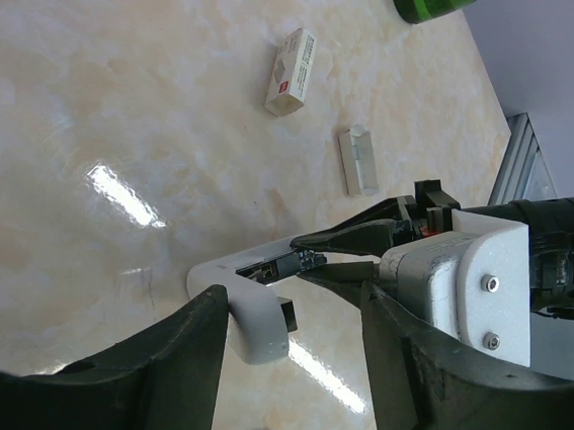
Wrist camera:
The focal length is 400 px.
Which side of the fingers is the green bottle on, and how far over in centimeters? Return JSON. Count right as positive. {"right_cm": 13.0}
What advance is still needed to bring the fingertips level with the green bottle in centimeters? Return JSON. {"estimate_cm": 37.4}
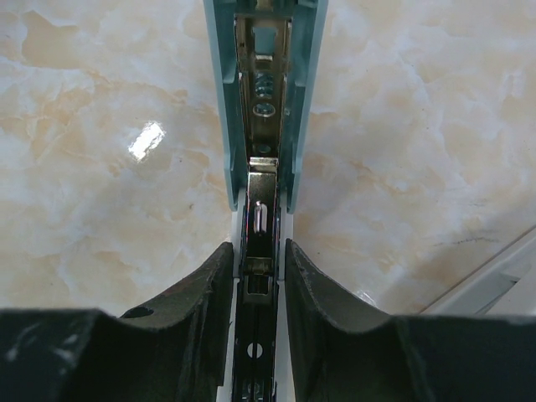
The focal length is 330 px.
Which side of the fingers is the stapler on, and how far over in centimeters? Return JSON. Use signs: + is right. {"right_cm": -0.1}
